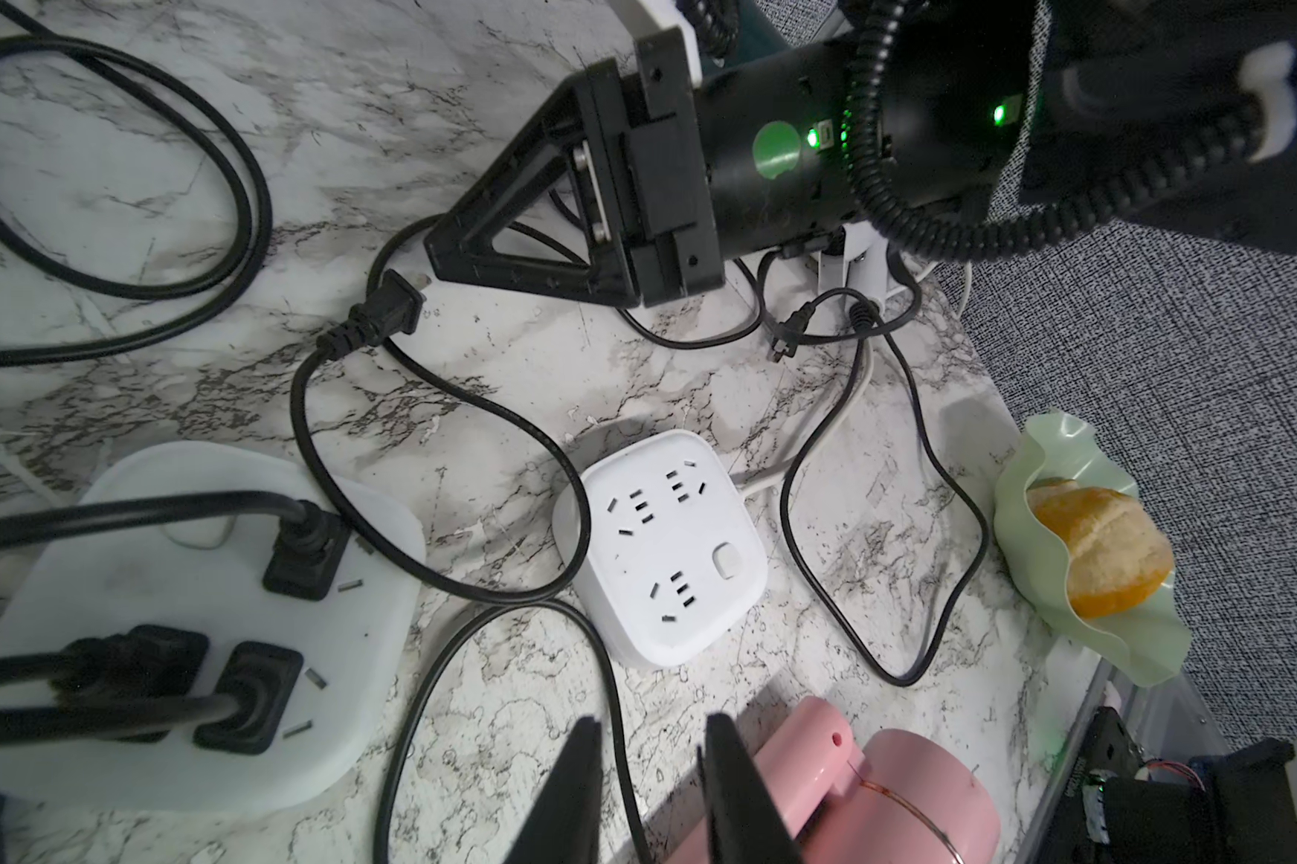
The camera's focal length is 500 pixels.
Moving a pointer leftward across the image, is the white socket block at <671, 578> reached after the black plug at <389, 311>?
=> no
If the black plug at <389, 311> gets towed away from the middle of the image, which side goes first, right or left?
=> left
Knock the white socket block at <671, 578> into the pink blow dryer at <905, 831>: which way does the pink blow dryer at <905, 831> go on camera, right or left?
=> right
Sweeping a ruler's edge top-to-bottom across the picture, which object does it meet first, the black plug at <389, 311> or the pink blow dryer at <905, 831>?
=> the black plug
